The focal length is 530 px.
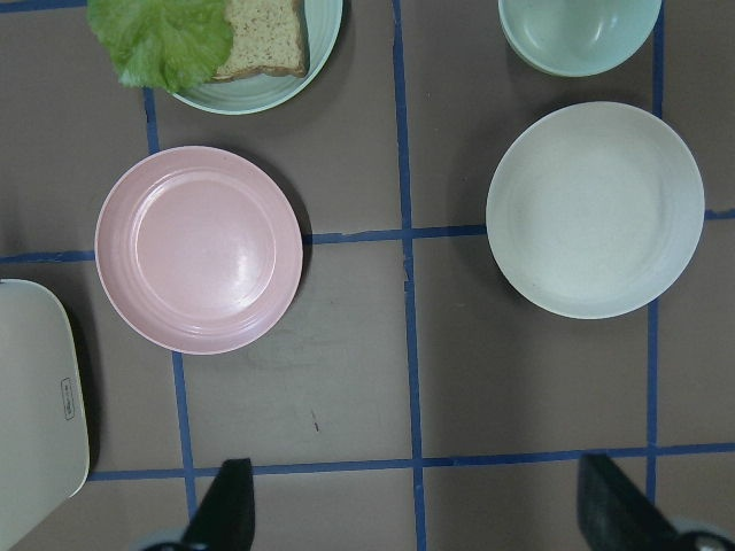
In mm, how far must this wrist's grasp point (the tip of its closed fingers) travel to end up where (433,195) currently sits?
388

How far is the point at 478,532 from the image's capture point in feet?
1.857

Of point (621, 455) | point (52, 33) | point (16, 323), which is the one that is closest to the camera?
point (16, 323)

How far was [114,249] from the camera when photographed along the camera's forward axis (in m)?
0.517

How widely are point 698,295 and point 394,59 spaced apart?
0.383m

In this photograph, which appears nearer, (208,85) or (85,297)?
(208,85)

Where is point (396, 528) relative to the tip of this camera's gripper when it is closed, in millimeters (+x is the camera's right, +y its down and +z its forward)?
(14, 213, 405)

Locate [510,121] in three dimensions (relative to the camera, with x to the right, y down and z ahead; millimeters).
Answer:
(133, -148, 511)

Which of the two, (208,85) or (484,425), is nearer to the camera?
(208,85)

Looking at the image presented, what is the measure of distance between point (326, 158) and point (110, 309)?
267 mm

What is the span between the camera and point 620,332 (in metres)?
0.538

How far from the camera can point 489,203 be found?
48.9cm

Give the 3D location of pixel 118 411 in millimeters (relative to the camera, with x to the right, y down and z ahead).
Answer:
(-264, 143, 552)

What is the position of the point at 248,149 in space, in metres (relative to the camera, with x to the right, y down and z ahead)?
(-0.121, -0.121, 0.517)

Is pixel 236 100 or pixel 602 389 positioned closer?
pixel 236 100

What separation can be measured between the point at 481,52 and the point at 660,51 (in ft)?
0.558

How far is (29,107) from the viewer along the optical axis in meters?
0.512

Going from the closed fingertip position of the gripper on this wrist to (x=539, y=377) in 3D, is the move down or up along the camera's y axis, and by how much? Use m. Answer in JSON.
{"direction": "down", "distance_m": 0.047}

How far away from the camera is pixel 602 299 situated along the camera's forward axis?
1.708 ft

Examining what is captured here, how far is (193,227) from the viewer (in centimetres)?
52.5

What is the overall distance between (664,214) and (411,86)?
0.894 ft

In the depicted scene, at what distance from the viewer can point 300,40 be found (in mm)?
479

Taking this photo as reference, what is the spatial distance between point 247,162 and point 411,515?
40.1 centimetres

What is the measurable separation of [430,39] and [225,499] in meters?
0.476

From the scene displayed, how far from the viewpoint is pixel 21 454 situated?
446mm

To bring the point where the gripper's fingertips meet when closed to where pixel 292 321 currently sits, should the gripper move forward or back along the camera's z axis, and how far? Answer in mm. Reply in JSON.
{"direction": "forward", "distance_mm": 378}

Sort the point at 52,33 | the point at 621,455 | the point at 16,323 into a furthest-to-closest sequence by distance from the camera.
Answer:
the point at 621,455 → the point at 52,33 → the point at 16,323
